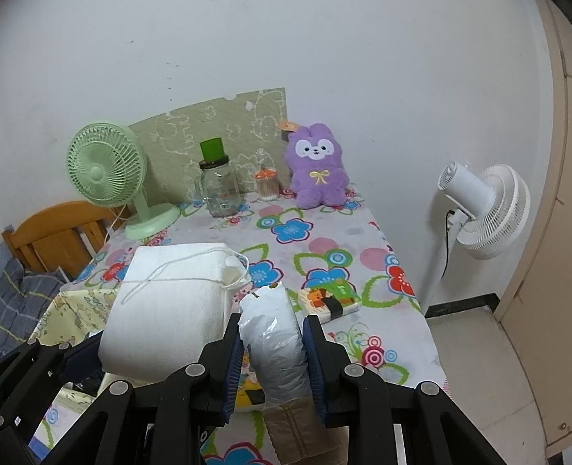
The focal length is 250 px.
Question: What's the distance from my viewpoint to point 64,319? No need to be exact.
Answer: About 26 cm

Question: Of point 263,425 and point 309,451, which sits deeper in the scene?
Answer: Point 263,425

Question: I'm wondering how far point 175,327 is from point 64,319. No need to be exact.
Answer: About 33 cm

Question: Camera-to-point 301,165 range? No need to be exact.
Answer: About 58 cm

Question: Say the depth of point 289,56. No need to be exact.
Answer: About 53 cm

